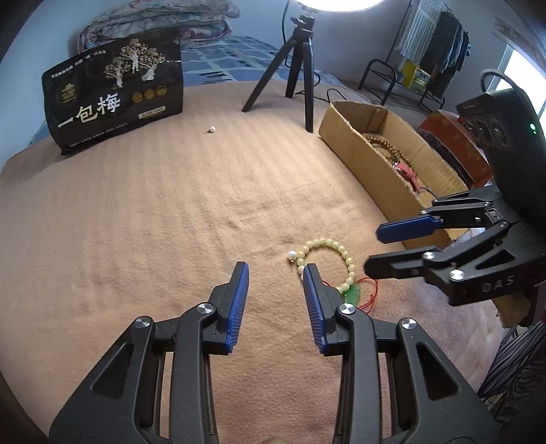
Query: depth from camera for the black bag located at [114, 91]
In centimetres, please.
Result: 19.9cm
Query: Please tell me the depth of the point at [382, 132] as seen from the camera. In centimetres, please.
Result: 36.0cm
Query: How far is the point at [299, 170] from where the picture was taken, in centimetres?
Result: 26.0cm
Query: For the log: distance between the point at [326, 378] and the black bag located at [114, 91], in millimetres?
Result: 423mm
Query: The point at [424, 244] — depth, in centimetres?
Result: 19.1cm
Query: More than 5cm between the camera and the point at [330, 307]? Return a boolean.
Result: true
